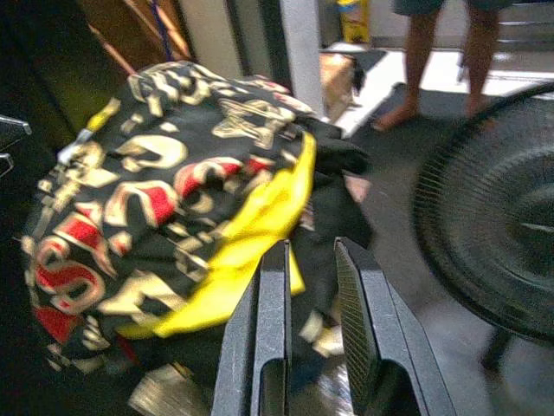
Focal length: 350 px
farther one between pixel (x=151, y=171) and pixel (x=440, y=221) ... pixel (x=440, y=221)
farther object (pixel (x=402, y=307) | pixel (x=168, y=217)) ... pixel (x=168, y=217)
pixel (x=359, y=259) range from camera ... 0.091 metres
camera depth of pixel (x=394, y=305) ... 0.077 metres
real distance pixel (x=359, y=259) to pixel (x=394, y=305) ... 0.017 metres
